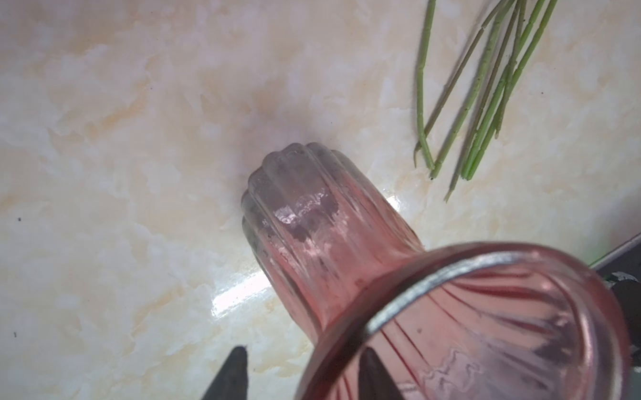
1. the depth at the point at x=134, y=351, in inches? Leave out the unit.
10.9
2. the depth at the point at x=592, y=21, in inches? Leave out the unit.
12.9
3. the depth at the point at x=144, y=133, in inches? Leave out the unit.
9.4
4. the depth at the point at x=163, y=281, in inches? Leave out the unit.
10.6
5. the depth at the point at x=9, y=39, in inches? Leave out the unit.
7.9
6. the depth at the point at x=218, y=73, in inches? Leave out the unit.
9.6
